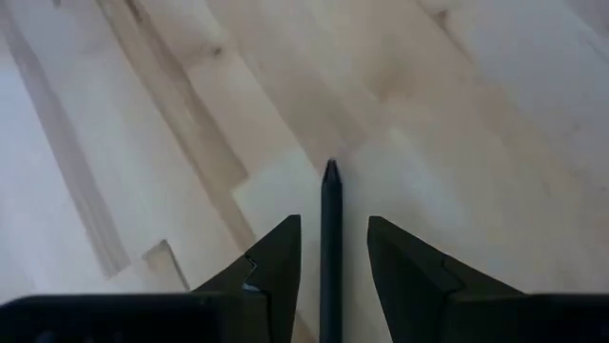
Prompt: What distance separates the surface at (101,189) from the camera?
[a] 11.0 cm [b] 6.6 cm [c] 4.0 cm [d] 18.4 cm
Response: d

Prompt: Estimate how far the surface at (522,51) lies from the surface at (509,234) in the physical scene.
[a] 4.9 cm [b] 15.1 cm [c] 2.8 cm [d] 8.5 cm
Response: d

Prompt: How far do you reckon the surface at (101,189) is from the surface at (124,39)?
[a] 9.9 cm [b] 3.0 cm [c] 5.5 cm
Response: a

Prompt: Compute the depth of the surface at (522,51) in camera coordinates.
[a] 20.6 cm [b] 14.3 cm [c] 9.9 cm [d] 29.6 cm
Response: b

